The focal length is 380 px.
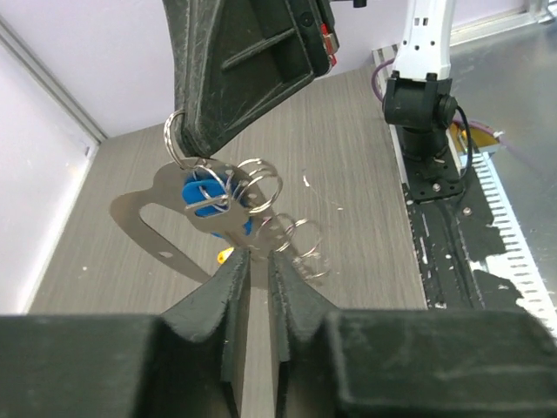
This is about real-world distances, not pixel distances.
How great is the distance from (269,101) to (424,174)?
0.459m

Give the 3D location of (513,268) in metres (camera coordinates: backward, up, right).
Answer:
(-0.462, -0.072, 0.284)

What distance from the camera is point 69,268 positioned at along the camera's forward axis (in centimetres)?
72.8

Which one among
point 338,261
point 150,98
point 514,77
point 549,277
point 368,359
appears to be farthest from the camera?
point 150,98

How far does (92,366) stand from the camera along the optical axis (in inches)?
1.23

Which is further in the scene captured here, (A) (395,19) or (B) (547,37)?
(A) (395,19)

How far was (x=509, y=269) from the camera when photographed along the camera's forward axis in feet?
1.519

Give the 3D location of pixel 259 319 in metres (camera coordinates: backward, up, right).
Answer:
(-0.533, -0.156, -0.027)

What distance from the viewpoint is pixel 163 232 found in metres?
0.701

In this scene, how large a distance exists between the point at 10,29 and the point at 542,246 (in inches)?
40.72

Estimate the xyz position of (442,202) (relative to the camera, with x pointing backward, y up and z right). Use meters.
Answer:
(-0.544, 0.009, 0.233)

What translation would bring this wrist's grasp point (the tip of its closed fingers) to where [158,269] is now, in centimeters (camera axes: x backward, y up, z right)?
(-50.1, -8.7, -20.2)

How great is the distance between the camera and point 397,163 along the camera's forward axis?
61.6cm

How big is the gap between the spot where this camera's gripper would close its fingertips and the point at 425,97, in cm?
41.8

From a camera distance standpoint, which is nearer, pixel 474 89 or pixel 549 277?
pixel 549 277

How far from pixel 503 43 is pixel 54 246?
974mm

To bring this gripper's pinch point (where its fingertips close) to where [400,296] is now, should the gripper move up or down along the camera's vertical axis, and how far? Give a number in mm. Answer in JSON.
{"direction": "down", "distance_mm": 93}

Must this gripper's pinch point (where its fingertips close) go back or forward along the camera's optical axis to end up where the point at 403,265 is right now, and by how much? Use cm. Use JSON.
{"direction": "forward", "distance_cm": 36.2}

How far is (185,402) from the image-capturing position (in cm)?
5.4

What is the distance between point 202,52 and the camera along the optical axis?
0.459ft

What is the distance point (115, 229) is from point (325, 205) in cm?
43.4

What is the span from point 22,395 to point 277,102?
15.8cm

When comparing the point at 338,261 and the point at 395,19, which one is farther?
the point at 395,19

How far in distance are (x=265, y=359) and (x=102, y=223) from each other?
48.5cm

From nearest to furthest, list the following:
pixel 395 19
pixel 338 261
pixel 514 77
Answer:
pixel 338 261
pixel 514 77
pixel 395 19

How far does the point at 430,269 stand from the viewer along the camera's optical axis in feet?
1.628

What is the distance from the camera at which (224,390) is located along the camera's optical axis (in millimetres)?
73
